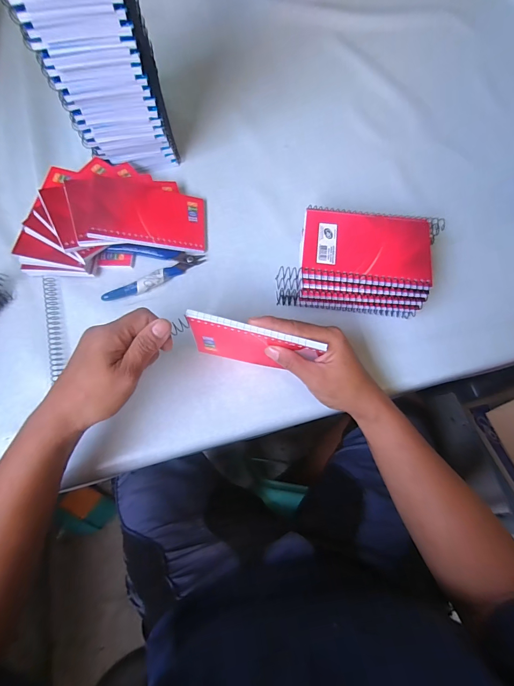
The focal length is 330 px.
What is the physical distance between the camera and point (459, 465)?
1118 mm

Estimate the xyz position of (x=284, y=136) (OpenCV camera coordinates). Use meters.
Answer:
(0.039, -0.298, 0.472)

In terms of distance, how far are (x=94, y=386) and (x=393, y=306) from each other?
0.983ft

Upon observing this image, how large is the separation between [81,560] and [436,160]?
132.1 centimetres

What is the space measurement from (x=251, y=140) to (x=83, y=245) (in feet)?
0.917

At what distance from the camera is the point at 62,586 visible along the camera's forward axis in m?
0.962

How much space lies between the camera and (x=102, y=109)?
366 mm

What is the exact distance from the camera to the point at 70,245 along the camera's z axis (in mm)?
363

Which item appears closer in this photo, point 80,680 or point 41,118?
point 41,118

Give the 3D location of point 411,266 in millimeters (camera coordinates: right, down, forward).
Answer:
(157, -78, 333)

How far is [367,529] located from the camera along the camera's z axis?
0.416 m

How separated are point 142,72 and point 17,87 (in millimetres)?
278

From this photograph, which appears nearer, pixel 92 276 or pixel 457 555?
pixel 457 555

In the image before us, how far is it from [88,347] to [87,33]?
0.293 meters

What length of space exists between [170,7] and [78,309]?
0.583 m

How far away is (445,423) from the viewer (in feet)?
3.736

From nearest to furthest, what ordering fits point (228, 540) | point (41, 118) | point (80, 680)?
point (228, 540) → point (41, 118) → point (80, 680)

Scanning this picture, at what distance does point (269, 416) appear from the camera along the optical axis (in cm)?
34.8

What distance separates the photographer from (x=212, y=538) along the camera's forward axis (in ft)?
1.409

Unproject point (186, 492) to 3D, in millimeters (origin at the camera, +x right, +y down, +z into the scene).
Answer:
(-103, 218, 479)

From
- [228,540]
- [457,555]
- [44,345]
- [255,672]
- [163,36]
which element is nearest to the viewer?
[255,672]

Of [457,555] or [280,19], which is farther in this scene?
[280,19]

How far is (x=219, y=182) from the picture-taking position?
0.450m
